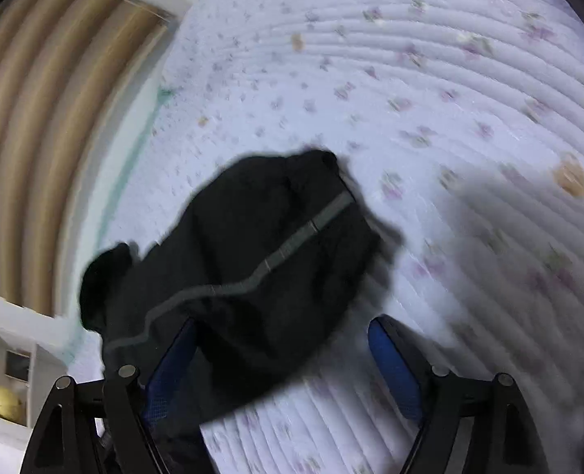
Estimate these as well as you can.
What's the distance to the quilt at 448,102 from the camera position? Approx. 0.099 meters
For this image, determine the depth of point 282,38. Approx. 0.200 meters
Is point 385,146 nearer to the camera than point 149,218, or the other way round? Point 385,146
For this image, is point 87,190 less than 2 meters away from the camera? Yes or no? Yes
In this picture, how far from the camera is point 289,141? Approx. 0.187 meters
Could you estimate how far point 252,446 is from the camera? Approx. 0.117 meters
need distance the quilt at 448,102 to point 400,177 Approx. 0.053 meters
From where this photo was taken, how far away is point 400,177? Approx. 0.112 meters
